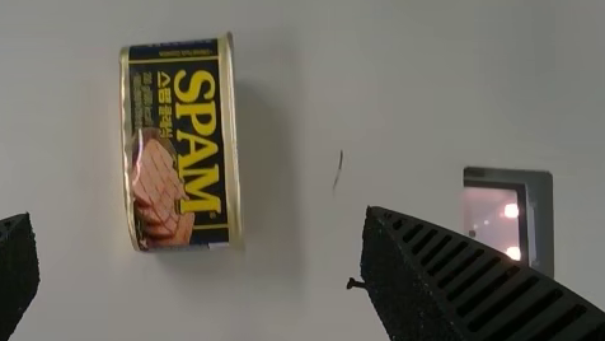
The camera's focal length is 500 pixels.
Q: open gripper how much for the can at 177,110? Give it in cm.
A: About 5.0 cm.
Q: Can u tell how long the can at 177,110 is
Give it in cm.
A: About 9.2 cm.
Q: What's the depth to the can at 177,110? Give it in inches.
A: About 8.6 in.
